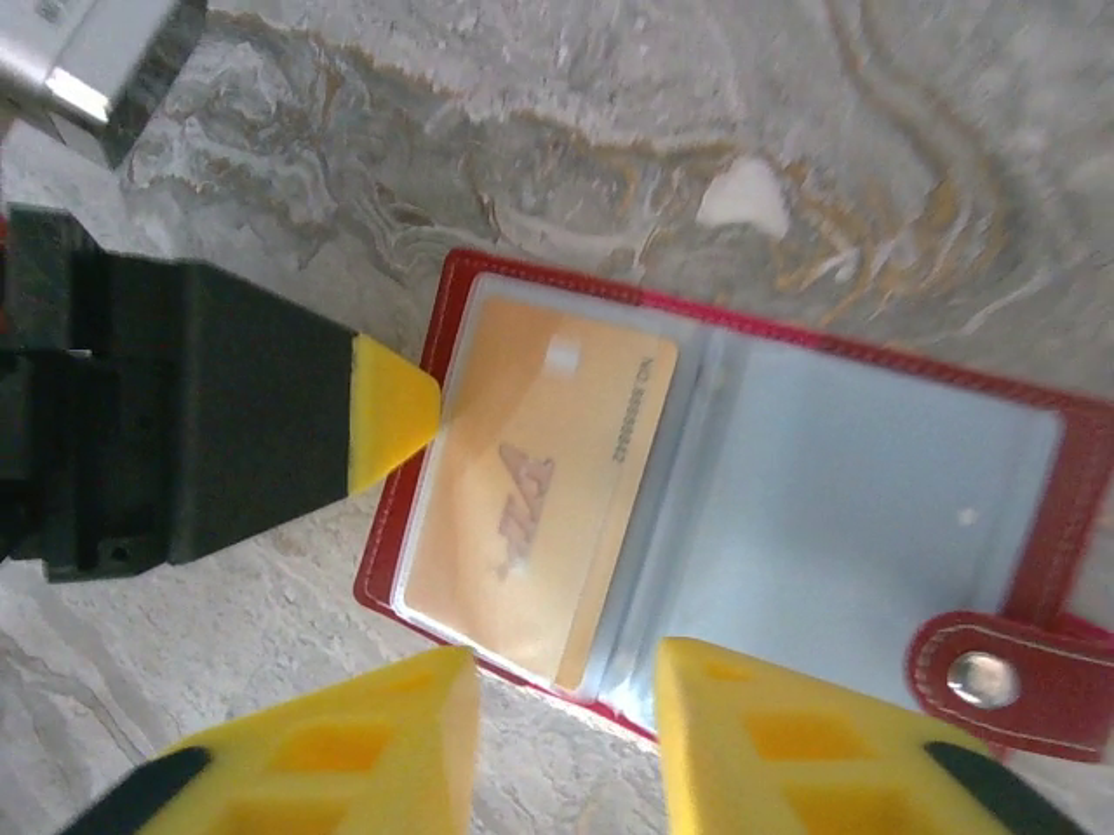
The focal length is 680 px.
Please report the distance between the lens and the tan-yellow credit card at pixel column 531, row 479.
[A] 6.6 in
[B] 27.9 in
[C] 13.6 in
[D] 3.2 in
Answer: A
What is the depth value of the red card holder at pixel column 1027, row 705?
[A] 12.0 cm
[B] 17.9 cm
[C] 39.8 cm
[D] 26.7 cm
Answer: A
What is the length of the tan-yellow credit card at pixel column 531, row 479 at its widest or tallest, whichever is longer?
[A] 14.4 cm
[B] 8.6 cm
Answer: B
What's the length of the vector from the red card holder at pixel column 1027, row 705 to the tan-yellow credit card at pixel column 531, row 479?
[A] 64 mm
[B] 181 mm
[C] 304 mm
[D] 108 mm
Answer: D
